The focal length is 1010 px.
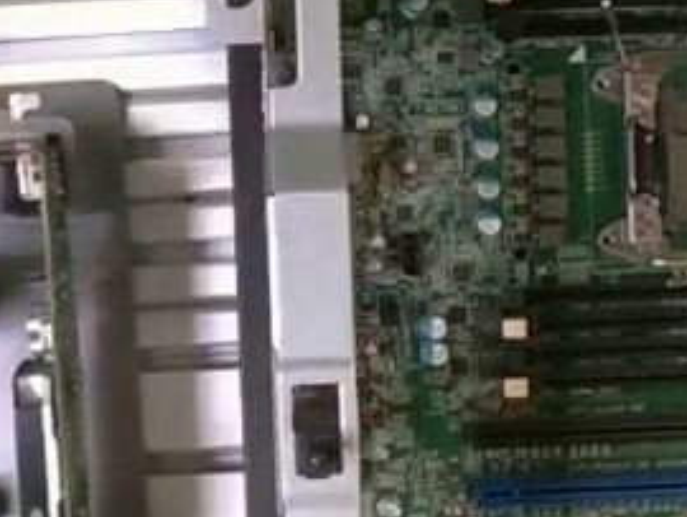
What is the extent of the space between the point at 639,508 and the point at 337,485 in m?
0.194

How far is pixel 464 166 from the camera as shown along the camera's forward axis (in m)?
0.361

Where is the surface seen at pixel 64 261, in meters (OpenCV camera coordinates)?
(-0.086, 0.001, 0.306)

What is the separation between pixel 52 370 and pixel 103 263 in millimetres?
79

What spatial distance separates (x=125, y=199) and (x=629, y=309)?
18.9 centimetres

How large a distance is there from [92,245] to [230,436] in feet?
0.290

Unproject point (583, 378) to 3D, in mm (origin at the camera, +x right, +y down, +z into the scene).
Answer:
(85, 43, 360)

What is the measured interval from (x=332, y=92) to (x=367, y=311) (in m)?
0.146

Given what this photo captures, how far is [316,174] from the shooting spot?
0.693 feet

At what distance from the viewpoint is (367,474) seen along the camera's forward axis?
359 mm

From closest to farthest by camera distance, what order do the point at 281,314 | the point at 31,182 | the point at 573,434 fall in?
the point at 281,314, the point at 31,182, the point at 573,434

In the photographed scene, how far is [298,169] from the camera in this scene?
213 millimetres

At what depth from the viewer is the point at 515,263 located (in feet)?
1.187

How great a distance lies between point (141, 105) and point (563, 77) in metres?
0.155

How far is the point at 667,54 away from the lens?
0.364 m

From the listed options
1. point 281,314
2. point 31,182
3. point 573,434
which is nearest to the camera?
point 281,314

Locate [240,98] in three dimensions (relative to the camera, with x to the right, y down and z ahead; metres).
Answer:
(-0.037, -0.057, 0.360)

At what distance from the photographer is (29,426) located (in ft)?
0.965

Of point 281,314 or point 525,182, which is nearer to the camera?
point 281,314

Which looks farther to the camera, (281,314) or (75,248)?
(75,248)

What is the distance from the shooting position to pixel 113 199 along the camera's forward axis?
0.372 metres

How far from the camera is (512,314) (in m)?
0.349
